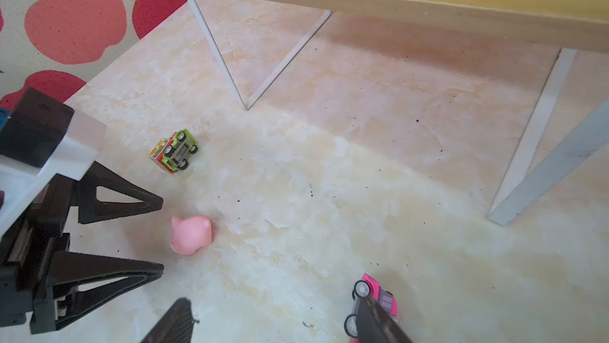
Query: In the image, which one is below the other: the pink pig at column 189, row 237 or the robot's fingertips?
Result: the robot's fingertips
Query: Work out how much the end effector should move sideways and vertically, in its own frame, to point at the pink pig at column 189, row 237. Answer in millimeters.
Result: 84mm to the left, 94mm down
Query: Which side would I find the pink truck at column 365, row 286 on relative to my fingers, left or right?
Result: right
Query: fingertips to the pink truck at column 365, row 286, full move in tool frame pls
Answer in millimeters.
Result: 69mm to the right, 77mm down, 76mm forward
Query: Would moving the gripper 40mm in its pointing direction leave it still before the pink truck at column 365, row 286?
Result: yes
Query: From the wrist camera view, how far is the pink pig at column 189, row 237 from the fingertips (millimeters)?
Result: approximately 191mm
